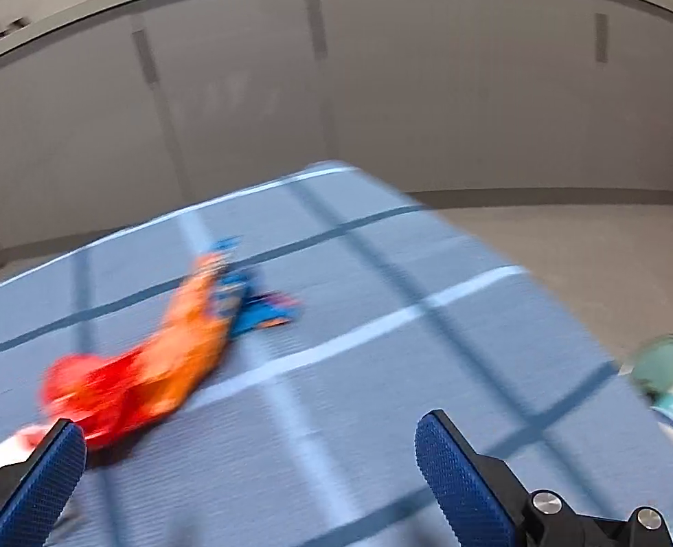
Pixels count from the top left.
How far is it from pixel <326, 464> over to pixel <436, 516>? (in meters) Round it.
0.06 meters or so.
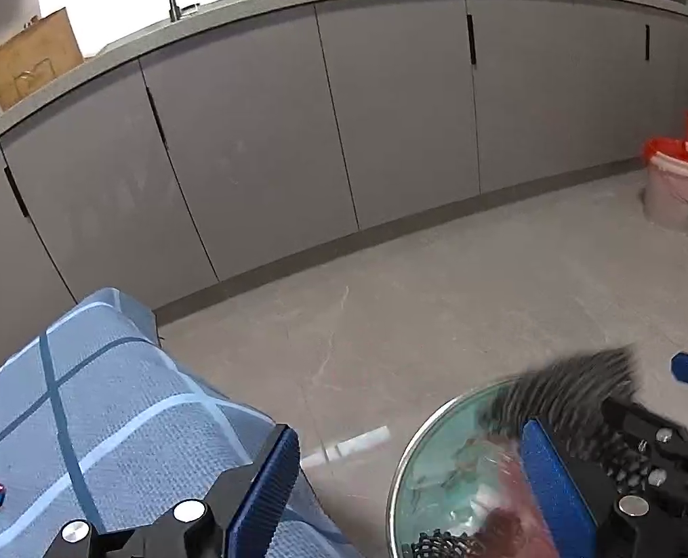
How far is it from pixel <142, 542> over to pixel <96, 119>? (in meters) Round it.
1.04 meters or so.
